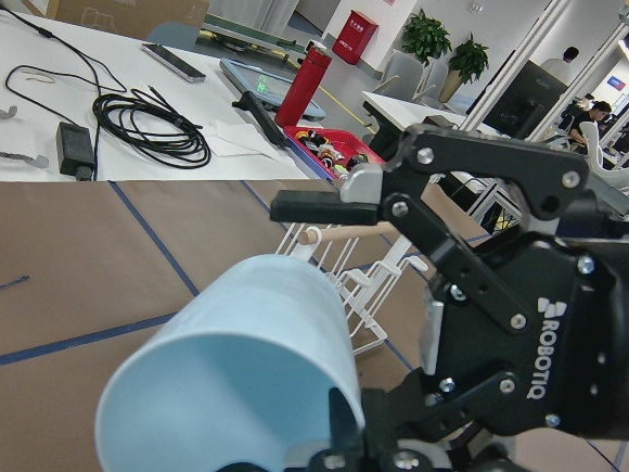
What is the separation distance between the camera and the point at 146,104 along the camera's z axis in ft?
3.455

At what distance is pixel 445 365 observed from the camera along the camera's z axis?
18.3 centimetres

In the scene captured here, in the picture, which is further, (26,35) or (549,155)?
(26,35)

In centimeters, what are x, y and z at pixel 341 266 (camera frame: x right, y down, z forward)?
(4.3, 4.9, 80.3)

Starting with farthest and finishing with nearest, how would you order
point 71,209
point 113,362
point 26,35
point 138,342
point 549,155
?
point 26,35, point 71,209, point 138,342, point 113,362, point 549,155

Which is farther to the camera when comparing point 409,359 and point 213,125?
point 213,125

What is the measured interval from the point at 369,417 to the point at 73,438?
0.358 m

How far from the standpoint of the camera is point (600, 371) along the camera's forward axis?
0.532 feet

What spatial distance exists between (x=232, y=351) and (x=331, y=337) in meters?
0.063

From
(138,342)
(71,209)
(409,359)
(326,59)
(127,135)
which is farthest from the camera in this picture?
(326,59)

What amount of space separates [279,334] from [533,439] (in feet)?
2.333

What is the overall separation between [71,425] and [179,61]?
44.23 inches

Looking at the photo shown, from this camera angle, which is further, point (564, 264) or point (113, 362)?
point (113, 362)

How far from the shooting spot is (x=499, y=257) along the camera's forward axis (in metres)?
0.176

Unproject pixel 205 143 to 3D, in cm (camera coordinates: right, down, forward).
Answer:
(-22.8, -19.3, 105.8)

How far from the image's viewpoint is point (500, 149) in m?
0.160

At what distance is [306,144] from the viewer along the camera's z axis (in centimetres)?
128.5

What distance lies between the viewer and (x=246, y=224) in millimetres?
775

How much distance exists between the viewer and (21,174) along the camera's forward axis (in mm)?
726

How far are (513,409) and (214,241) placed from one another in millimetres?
561

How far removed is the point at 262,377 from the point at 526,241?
115mm

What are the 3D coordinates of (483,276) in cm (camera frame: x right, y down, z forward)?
(5.7, 1.3, 16.8)

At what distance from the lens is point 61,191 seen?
0.624 meters
